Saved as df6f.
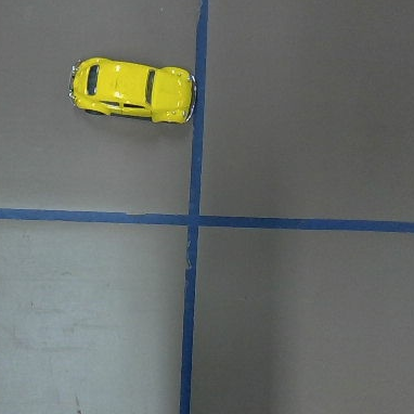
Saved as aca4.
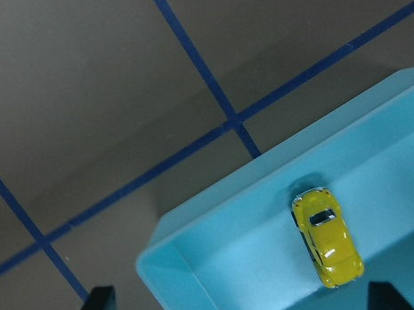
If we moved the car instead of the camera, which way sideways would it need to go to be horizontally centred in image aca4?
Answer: left
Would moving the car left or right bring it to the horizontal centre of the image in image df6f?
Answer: right
